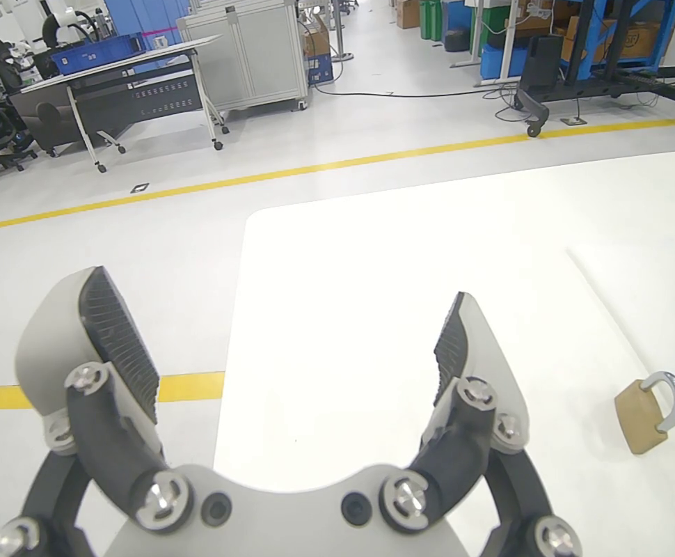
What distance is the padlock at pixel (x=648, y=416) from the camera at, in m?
0.243 m from the camera.
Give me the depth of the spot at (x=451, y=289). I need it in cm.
Looks like 37.6 cm.
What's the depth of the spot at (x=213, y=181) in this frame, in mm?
It's about 2189 mm away.
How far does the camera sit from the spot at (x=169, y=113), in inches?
101.2 in.
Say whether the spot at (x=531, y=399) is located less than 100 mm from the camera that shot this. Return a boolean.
false
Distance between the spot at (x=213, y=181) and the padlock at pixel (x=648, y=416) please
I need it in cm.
234.3 cm or so.
